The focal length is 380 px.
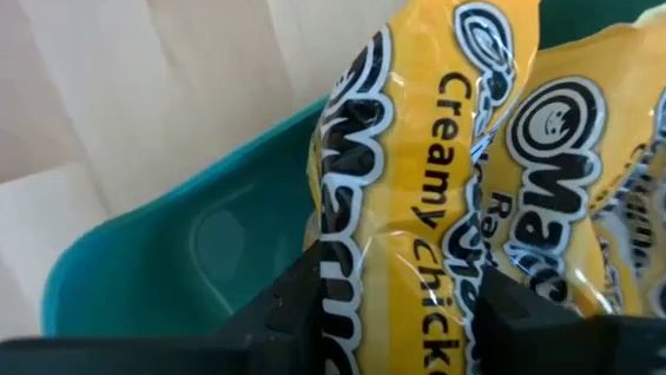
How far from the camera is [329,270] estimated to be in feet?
0.233

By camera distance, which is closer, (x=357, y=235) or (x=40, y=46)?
(x=357, y=235)

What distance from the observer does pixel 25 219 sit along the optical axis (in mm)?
157

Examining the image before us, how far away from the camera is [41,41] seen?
0.149 m

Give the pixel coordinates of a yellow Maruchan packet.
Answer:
(426, 209)

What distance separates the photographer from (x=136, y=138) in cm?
16.1

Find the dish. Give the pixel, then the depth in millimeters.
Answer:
(177, 244), 166 millimeters

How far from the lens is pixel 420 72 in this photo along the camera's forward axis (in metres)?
0.072

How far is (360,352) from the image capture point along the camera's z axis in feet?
0.217

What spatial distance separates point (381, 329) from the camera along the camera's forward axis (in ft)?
0.215

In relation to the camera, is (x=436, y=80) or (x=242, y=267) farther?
(x=242, y=267)

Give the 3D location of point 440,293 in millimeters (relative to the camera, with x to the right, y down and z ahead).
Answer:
(19, 18, 66)

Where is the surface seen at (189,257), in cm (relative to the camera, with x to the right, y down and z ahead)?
(-6.4, 3.1, 16.9)

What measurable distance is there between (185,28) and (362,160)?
124 millimetres

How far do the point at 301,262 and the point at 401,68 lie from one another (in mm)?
46

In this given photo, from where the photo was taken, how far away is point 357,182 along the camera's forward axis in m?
0.072

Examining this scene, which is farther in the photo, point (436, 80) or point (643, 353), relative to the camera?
point (436, 80)

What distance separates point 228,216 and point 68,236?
0.223 feet

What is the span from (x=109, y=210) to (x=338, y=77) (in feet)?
0.381
